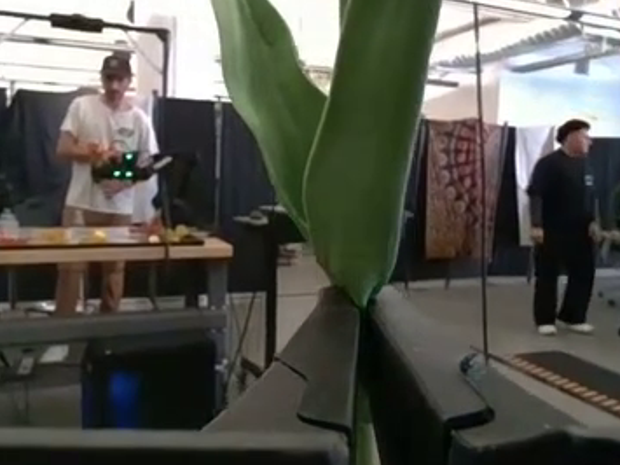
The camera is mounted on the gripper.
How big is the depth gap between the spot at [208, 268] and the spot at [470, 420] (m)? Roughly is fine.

About 2.4 m.

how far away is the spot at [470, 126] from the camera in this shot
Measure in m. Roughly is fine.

About 5.6 m.

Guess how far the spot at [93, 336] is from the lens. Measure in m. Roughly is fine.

About 2.3 m.

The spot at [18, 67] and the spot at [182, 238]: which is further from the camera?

The spot at [18, 67].

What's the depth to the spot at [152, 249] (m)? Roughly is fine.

About 2.3 m.

